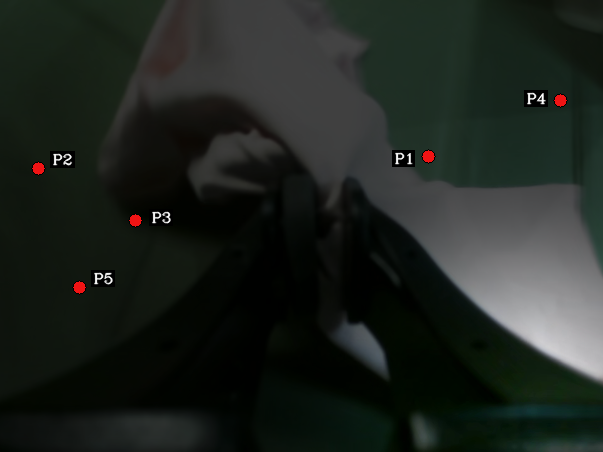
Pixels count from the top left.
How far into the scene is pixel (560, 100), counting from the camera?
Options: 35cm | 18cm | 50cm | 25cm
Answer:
35cm
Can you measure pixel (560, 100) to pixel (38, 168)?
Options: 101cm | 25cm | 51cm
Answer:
51cm
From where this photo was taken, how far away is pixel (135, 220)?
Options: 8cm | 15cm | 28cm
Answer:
28cm
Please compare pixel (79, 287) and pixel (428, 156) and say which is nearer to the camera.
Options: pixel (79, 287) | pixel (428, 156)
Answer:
pixel (79, 287)
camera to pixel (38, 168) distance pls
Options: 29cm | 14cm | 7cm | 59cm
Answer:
29cm
